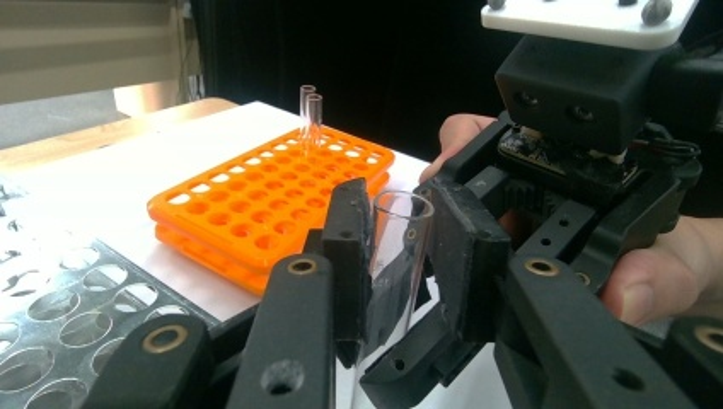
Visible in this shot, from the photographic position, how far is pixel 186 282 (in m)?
0.289

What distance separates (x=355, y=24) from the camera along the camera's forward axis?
1.164m

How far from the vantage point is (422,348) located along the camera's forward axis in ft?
0.310

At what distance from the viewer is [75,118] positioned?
1.917m

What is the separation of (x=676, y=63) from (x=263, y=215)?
0.875 ft

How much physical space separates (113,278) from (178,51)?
177.9 centimetres

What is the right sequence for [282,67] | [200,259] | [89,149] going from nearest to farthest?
1. [200,259]
2. [89,149]
3. [282,67]

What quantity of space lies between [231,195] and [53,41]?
1487 mm

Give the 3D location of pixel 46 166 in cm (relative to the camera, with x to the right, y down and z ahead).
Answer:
(-33.2, -4.1, 38.8)

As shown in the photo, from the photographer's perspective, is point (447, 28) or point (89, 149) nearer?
point (89, 149)

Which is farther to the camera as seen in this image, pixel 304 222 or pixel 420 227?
pixel 304 222

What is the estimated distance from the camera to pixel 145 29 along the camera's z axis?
1516mm

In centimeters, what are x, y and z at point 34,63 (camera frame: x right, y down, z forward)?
(-113.0, -48.8, 127.4)

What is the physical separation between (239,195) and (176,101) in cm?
169.3

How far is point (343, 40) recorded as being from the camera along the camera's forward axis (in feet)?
3.955

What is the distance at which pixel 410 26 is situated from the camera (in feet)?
3.525

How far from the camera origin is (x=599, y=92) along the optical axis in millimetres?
98

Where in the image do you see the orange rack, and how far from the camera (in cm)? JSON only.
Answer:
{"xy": [265, 205], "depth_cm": 31.0}

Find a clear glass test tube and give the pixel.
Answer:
[394, 256]
